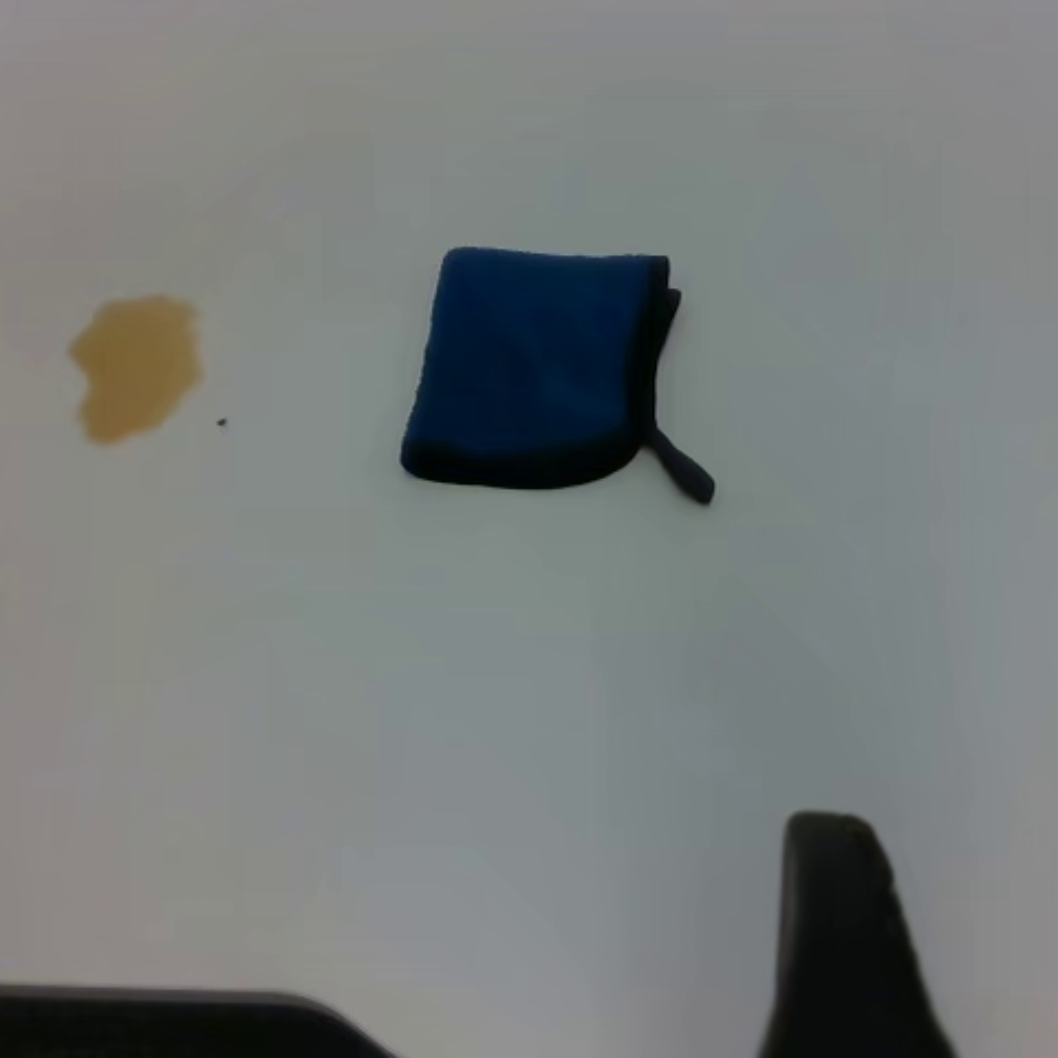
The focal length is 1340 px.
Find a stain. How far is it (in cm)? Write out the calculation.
Location: (137, 358)
Edges: (87, 375), (196, 362)
Apparent size = sqrt((196 - 87)**2 + (375 - 362)**2) = 110 px
True size ~ 4.9 cm
Depth = focal length * true size / apparent size = 1340 * 4.9 / 110 = 59.7 cm
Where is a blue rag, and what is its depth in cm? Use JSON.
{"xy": [534, 397], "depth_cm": 57.9}
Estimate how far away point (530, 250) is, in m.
0.638
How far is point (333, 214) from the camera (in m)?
0.655
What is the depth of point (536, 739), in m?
0.506
